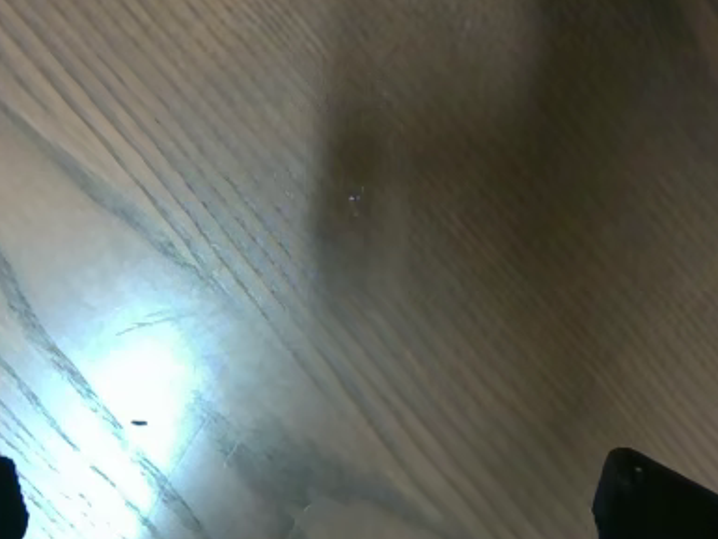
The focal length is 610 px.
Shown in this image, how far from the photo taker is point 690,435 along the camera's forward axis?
0.808 ft

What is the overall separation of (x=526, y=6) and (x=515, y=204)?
70 millimetres

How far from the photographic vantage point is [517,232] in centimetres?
23.1

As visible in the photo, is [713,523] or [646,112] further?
[646,112]

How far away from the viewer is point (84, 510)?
9.19 inches

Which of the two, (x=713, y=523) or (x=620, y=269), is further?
(x=620, y=269)

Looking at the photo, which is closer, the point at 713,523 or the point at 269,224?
the point at 713,523

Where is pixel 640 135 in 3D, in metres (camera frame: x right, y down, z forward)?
(0.101, -0.049, 0.230)

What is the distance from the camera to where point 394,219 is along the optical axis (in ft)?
0.745

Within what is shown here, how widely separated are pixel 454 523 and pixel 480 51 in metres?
0.180

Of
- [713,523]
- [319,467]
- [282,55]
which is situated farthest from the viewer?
[319,467]

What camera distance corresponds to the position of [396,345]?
23.3 cm

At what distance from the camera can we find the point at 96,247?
220mm

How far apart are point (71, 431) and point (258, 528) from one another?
84 millimetres

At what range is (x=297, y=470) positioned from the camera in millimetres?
237

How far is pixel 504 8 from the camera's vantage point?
22.1cm

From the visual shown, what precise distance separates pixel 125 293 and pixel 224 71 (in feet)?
0.298

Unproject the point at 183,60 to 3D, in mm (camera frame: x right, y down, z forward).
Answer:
(-64, -76, 214)

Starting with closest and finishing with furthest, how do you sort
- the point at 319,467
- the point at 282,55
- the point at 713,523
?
the point at 713,523 < the point at 282,55 < the point at 319,467

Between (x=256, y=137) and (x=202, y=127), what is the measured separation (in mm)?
20

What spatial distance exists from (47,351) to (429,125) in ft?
0.555

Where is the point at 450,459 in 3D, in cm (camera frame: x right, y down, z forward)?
(3.5, 7.4, 24.1)

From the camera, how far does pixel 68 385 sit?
0.226 meters
